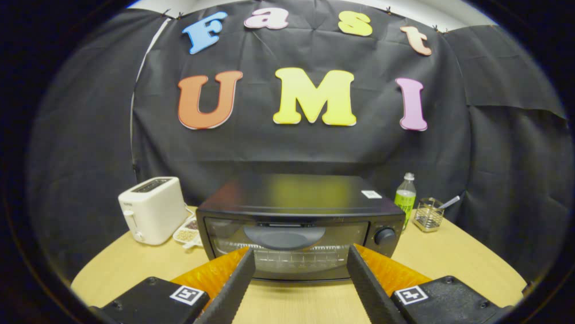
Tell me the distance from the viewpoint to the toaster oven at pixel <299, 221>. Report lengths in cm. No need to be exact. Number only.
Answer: 23
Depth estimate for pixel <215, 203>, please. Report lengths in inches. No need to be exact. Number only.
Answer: 10
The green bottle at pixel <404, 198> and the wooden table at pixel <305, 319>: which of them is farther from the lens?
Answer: green bottle
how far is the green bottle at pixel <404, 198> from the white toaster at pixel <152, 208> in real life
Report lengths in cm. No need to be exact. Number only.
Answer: 68
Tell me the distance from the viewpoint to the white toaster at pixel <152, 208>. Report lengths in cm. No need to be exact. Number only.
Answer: 38
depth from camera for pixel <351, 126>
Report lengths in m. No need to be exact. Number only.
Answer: 0.78
